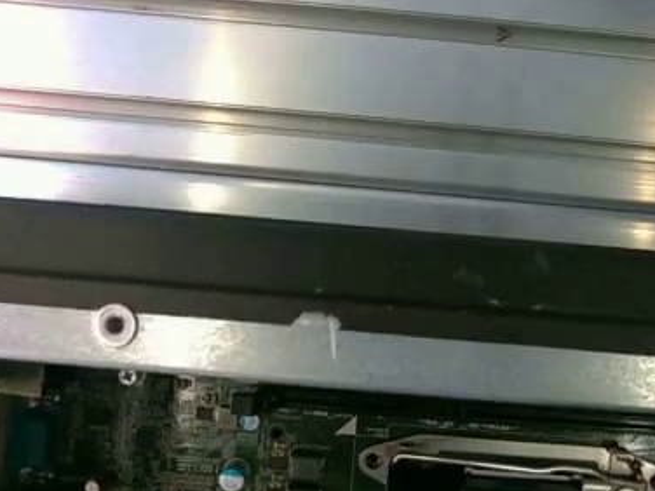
Q1. I'd like the distance from the camera to the case wall at (384, 262).
A1. 7.8cm

Q2. distance camera point (401, 258)
A2. 7.7cm

Q3. i need the depth for point (516, 322)
A3. 7.7cm

Q4. Find the distance between point (385, 359) and the camera.
A4. 7.9cm

Q5. Which has more distance from the camera: point (380, 2) or point (560, 390)?
A5. point (380, 2)

Q6. Would you say point (340, 187) sits under 40cm away from the camera?
A6. yes

